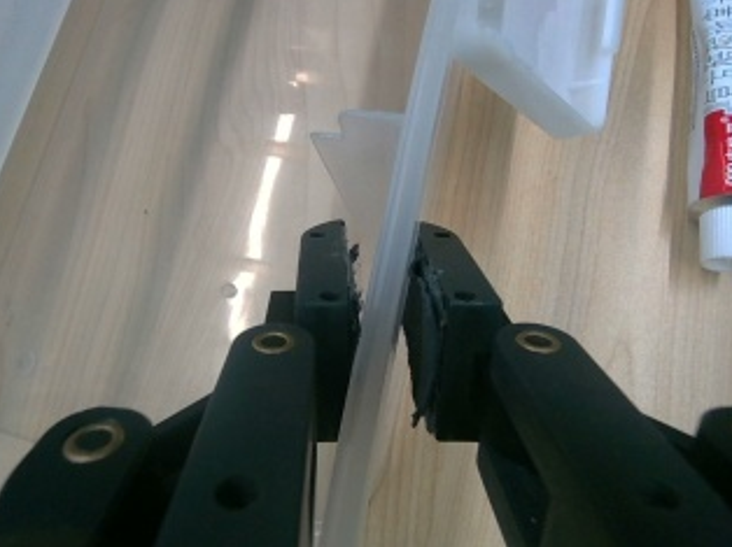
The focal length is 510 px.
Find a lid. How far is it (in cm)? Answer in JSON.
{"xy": [730, 222], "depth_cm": 14.3}
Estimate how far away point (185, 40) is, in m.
0.221
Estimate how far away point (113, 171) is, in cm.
21.0
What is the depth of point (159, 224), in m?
0.199
